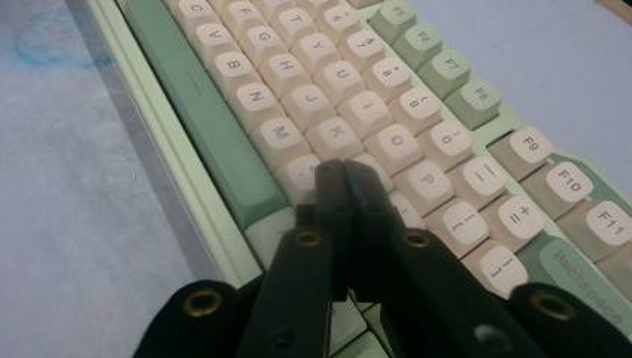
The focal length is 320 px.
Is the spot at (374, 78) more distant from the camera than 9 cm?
yep
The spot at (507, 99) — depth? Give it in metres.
0.198 m
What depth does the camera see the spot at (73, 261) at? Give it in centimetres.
11.2 cm
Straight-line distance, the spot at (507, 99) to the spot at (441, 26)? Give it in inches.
2.7 in
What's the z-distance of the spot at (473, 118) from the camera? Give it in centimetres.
13.5 cm
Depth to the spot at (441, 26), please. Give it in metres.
0.224 m
